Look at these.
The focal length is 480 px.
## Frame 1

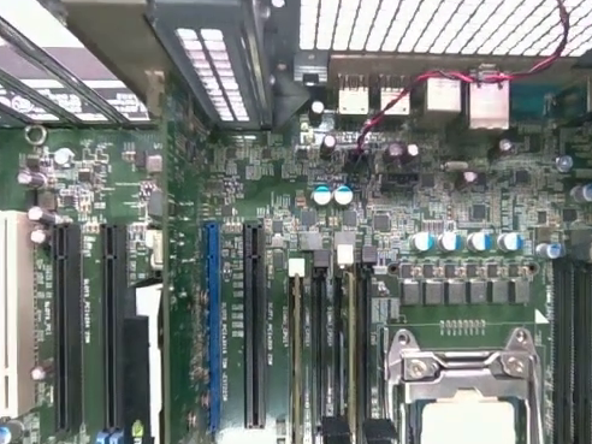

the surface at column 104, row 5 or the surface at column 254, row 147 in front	surface at column 104, row 5
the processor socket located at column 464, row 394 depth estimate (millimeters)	207
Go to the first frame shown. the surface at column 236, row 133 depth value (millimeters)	222
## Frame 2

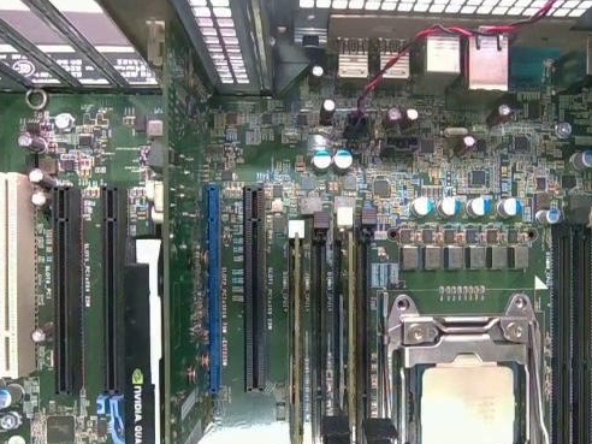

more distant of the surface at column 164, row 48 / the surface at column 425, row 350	surface at column 425, row 350
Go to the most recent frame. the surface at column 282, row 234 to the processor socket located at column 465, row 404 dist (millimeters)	113
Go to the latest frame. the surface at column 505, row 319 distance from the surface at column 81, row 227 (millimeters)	197
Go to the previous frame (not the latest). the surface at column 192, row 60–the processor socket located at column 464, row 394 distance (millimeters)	175
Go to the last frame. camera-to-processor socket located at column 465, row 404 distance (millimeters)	205
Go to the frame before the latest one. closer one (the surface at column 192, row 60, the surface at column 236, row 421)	surface at column 192, row 60
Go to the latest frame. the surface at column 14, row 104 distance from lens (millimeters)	221
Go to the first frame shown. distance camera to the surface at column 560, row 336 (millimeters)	211
